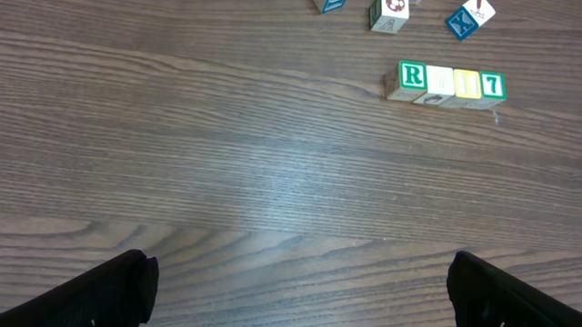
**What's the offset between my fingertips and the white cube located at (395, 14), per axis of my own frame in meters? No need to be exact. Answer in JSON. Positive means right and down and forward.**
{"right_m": 0.11, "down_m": -0.08, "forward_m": 0.27}

